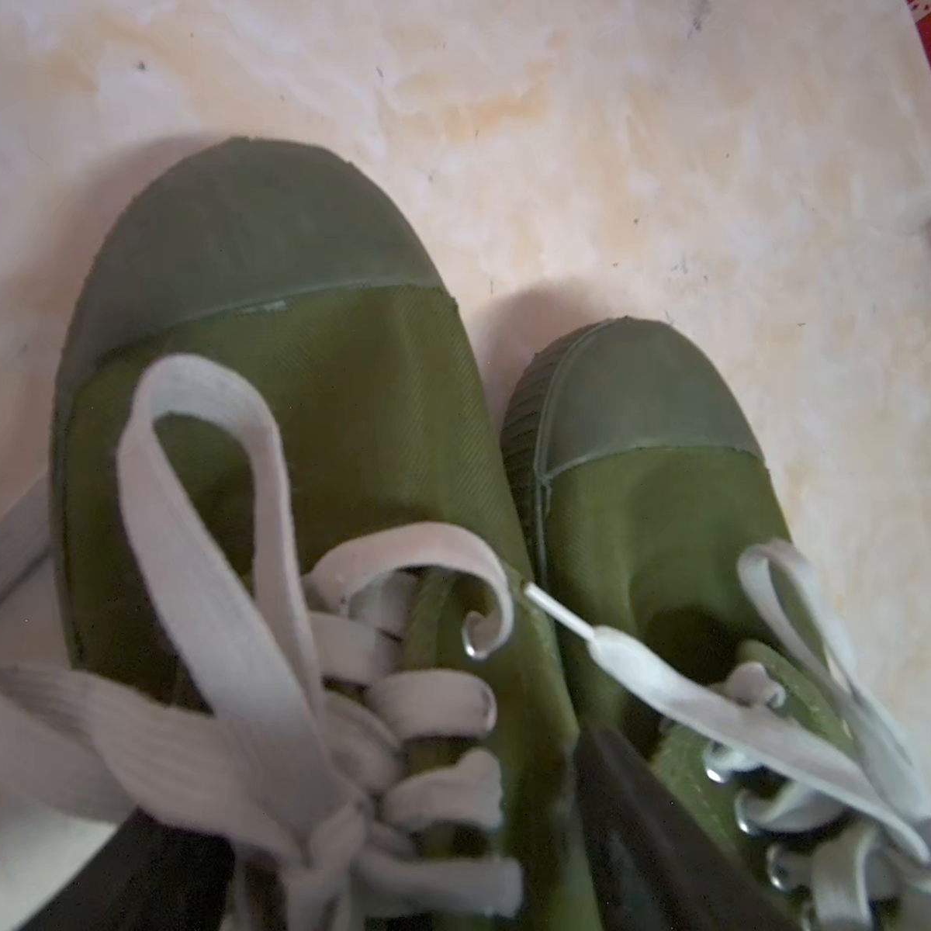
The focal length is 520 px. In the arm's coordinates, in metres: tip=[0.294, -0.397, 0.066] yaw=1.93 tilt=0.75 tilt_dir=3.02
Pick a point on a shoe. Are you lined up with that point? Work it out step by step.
Shoe: pixel (721, 745)
Going straight down, the gripper lands at: (331, 692)
Gap right in the picture ~ 0.073 m
Gap up in the picture ~ -0.005 m
Picture right, in the arm's axes = (cos(yaw), sin(yaw)) = (cos(1.93), sin(1.93)) = (-0.352, 0.936)
Picture up, in the arm's axes = (-sin(yaw), cos(yaw)) = (-0.936, -0.352)
Move = gap right * picture right + gap up * picture up = 0.073 * (-0.352, 0.936) + (-0.005) * (-0.936, -0.352) = (-0.021, 0.070) m
Goal = tip + move = (0.294, -0.397) + (-0.021, 0.070) = (0.273, -0.327) m
Distance to move = sqrt((-0.021)**2 + 0.070**2) = 0.073 m
Lined up (within 0.02 m)? 0.073 >= 0.02, so no
